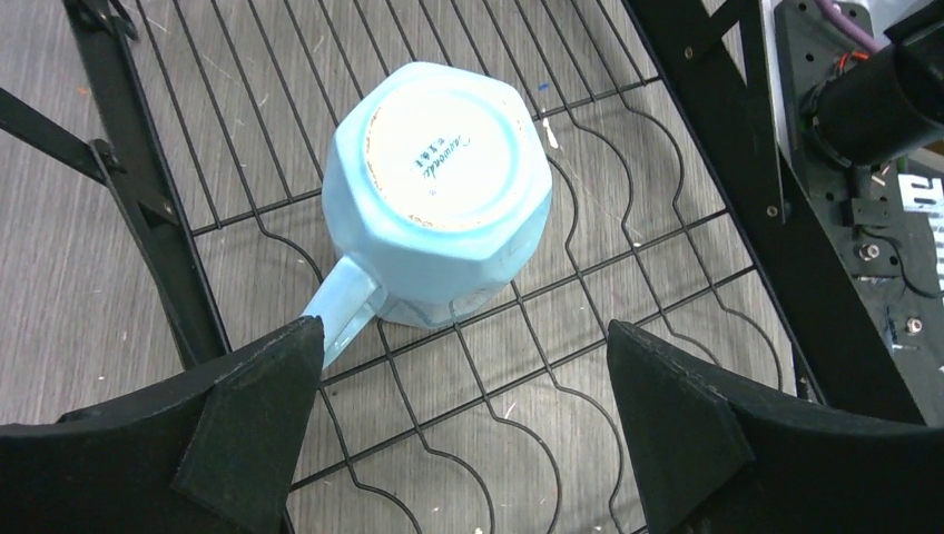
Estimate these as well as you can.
How far past the fingertips, in the pointing direction, is the light blue cup? No need to be exact.
=> around 0.02 meters
Verify: TCP axis passes within 0.051 meters of the light blue cup. Write 1 for yes and 0 for no.
=> 1
